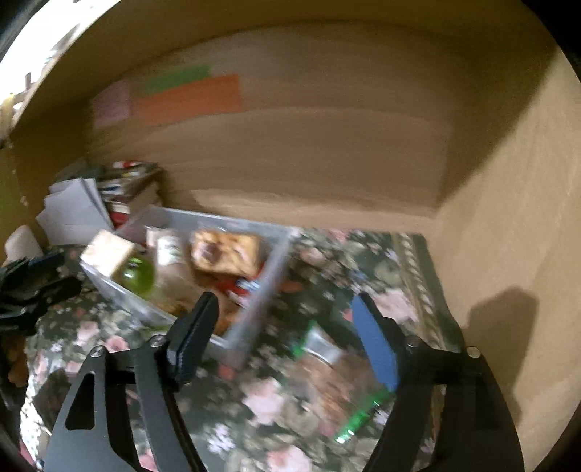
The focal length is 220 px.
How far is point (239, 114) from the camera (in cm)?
29.4
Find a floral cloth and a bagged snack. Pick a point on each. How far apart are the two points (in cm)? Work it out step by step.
Floral cloth: pixel (245, 422), depth ~ 14.8 cm
Bagged snack: pixel (216, 251), depth ~ 23.6 cm
Offset in the image plane ~ 15.4 cm
Depth offset = 23.6 - 14.8 = 8.8 cm
Total distance = sqrt(offset in the image plane**2 + depth offset**2) = sqrt(15.4**2 + 8.8**2) = 17.7 cm
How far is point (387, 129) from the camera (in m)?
0.261
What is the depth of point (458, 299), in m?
0.214
